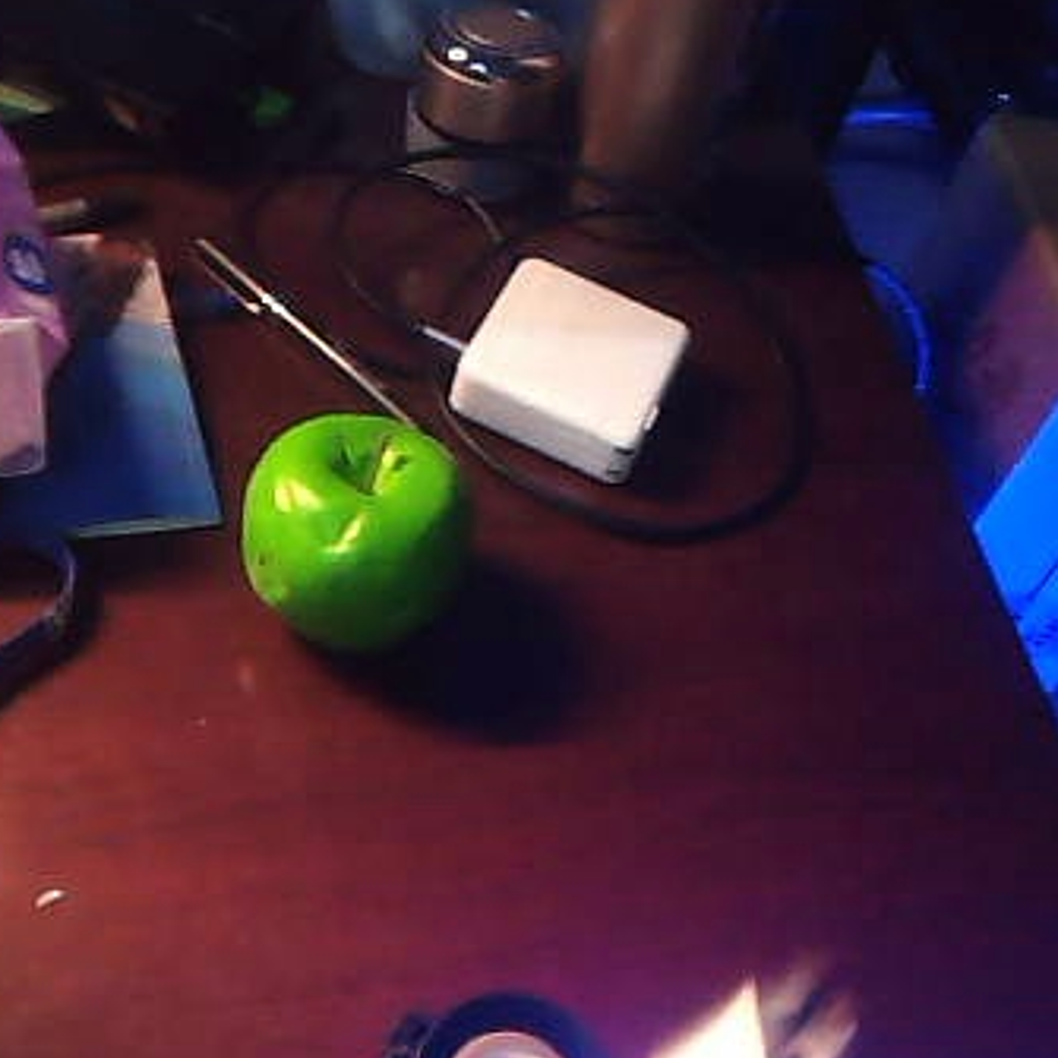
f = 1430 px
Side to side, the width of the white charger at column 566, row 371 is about 8 cm.
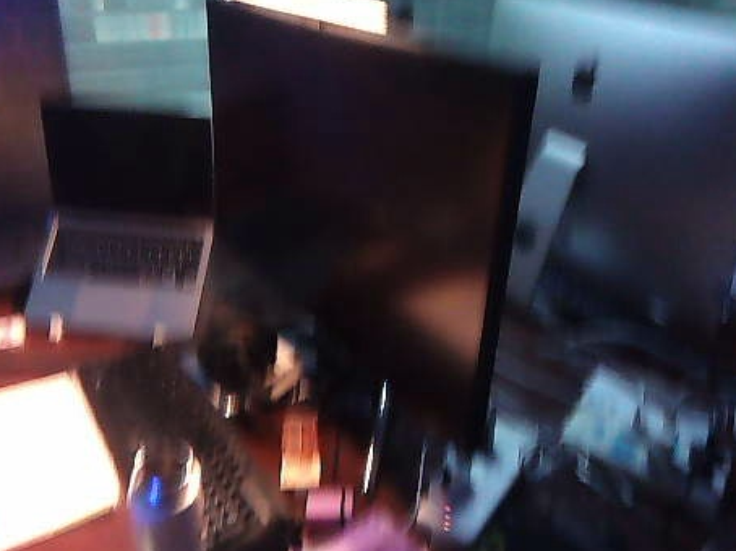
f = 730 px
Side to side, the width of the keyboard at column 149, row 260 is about 9 cm.
